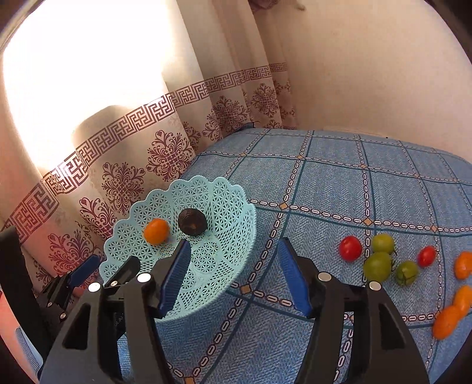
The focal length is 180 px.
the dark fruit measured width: 4 cm
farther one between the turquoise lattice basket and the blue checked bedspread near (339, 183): the blue checked bedspread
